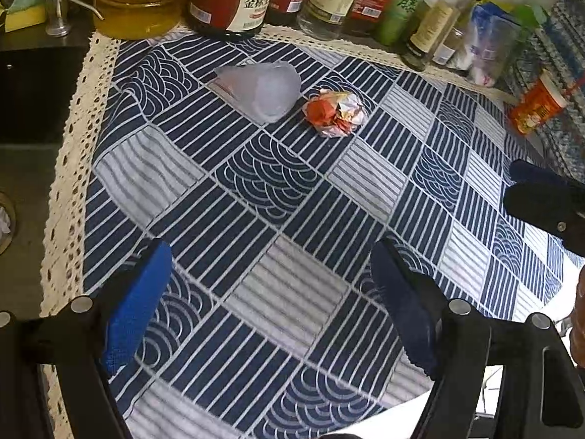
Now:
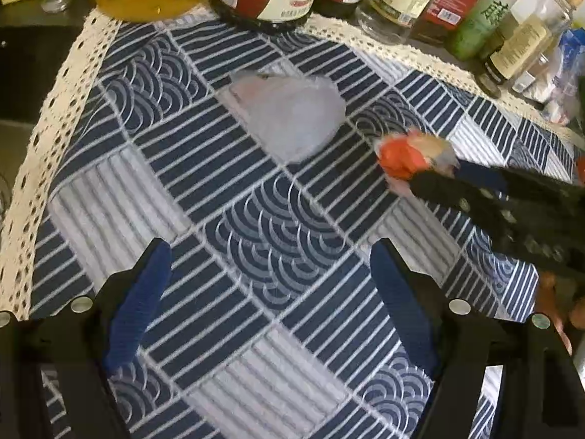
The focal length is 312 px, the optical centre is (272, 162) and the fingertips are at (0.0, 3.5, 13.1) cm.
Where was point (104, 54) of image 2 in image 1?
[113, 64]
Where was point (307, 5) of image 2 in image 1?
[261, 17]
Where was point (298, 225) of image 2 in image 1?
[281, 165]
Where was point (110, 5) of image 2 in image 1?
[109, 27]
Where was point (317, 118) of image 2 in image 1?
[283, 92]
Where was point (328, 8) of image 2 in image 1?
[276, 18]
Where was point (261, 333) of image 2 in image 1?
[271, 242]
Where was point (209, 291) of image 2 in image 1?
[227, 215]
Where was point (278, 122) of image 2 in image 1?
[255, 98]
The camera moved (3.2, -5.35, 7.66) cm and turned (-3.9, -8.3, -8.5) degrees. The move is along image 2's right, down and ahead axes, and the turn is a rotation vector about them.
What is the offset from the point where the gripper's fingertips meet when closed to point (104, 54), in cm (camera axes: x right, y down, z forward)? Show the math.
In image 1: (113, 64)
Lens distortion: noticeable, but triangulation still works here
With the camera's turn undone = (113, 64) rotated by (3.9, 8.3, 8.5) degrees = (180, 28)
Shift in x = 180 - 104 = 76 px
Pixels from centre = 180 - 272 = -92 px
Depth = (focal length · move right - pixels from centre · move ahead) / shift = (312 · 3.2 - (-92) · 7.66) / 76 = (998.4 - (-704.72)) / 76 = 1703.12 / 76 = 22.4 cm
Right of the camera ≈ -14.3 cm
Down from the camera ≈ -9.1 cm
Offset = (right, down, depth) - fingertips = (-14.3, -9.1, 22.4) - (0.0, 3.5, 13.1) = (-14.3, -12.6, 9.3) cm
If I closed now, would that point be between the fingertips? no
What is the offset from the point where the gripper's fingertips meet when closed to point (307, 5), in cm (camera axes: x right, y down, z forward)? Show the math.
In image 1: (261, 17)
Lens distortion: too large to triangulate
Depth by eye ≈ 25.5 cm
Right of the camera ≈ 3.1 cm
Down from the camera ≈ -14.2 cm
Offset = (right, down, depth) - fingertips = (3.1, -14.2, 25.5) - (0.0, 3.5, 13.1) = (3.1, -17.7, 12.4) cm
If I closed now, would that point be between the fingertips? no
